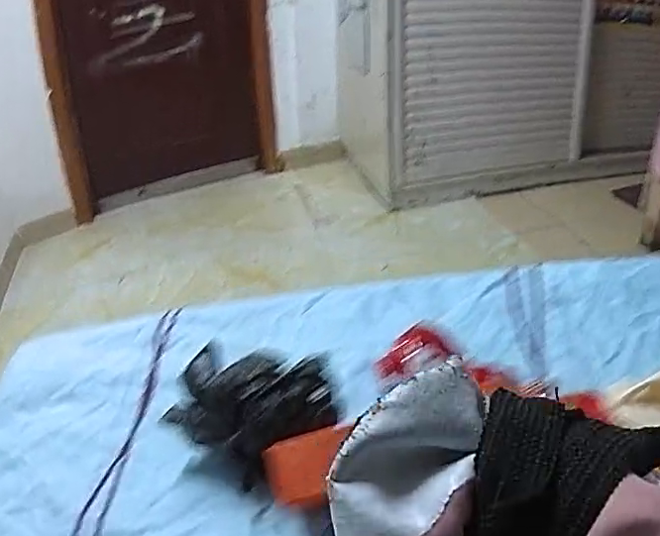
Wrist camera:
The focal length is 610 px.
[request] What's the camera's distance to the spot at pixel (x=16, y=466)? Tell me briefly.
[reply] In camera coordinates, the spot at pixel (x=16, y=466) has a depth of 0.27 meters.
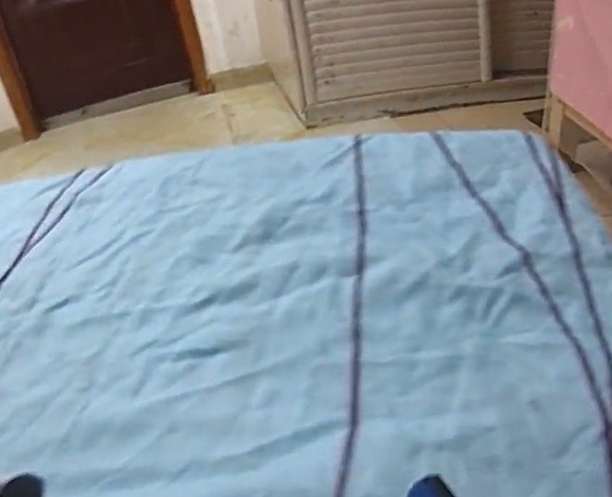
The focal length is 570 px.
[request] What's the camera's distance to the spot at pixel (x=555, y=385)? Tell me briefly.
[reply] In camera coordinates, the spot at pixel (x=555, y=385) has a depth of 0.17 meters.
